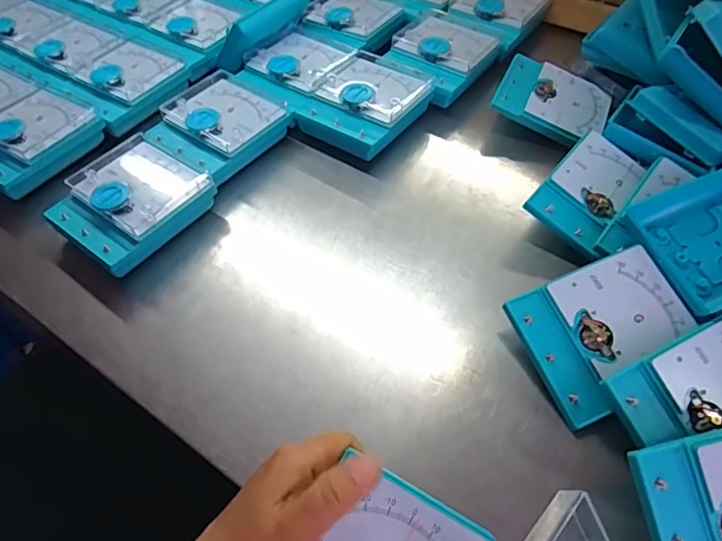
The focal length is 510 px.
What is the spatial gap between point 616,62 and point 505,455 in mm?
411

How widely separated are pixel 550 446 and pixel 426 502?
106 millimetres

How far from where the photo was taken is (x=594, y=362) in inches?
13.72

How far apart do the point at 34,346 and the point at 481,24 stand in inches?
50.62

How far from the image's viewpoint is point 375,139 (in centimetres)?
48.3

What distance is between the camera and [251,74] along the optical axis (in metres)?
0.565

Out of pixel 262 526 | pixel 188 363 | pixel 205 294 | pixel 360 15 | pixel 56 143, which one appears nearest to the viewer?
pixel 262 526

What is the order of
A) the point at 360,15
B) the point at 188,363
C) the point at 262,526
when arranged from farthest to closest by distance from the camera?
the point at 360,15 > the point at 188,363 > the point at 262,526

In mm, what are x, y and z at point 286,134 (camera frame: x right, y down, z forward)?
(-78, -142, 534)

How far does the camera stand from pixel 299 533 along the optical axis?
9.70 inches

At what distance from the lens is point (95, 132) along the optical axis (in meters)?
0.513

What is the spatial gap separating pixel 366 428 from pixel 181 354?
15.1cm

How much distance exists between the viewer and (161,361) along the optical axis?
0.383 meters

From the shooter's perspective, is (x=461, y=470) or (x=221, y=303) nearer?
(x=461, y=470)

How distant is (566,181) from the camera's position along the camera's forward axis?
43.4 cm

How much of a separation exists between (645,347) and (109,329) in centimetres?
39.7

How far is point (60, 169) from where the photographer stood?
500mm

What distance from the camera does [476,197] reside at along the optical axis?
1.564 ft

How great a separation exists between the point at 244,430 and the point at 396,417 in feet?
0.348

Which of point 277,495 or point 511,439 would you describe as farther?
point 511,439

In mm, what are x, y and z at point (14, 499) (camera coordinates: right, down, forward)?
(-970, 640, 1425)

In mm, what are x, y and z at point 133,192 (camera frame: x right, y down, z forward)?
(-194, -67, 436)

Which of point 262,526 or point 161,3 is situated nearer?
point 262,526
